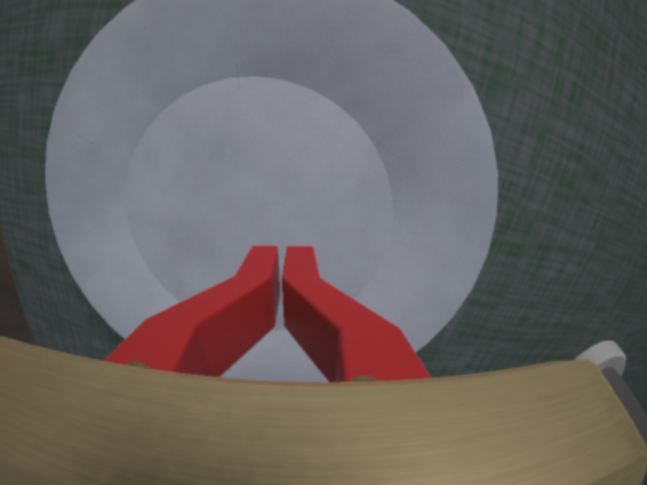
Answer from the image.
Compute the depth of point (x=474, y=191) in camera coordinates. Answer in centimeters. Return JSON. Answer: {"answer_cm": 16.0}
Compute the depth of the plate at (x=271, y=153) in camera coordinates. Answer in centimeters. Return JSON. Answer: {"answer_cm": 16.1}
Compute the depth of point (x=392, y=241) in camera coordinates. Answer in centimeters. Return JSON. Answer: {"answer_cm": 18.3}
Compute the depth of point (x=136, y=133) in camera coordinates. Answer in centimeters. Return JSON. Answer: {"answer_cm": 15.3}
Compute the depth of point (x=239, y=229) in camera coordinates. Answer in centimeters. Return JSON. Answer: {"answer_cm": 18.0}
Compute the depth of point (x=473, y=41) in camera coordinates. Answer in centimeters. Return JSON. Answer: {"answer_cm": 13.8}
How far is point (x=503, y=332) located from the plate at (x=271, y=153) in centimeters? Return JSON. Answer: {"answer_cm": 20.6}
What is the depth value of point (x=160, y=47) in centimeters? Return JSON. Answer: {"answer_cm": 12.8}
